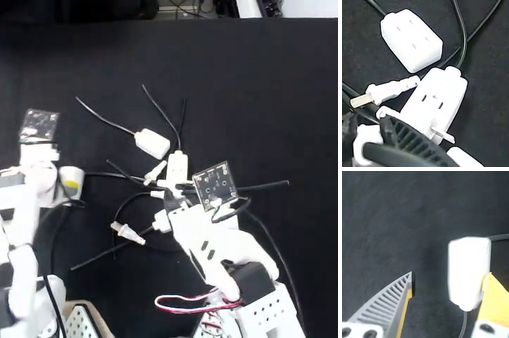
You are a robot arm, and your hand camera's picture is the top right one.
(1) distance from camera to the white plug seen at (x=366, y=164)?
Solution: ~0.114 m
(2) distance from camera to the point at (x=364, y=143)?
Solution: ~0.114 m
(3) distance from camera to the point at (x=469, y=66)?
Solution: ~0.240 m
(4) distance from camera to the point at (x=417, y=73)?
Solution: ~0.234 m
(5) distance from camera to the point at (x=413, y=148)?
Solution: ~0.109 m
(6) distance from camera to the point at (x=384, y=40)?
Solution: ~0.248 m
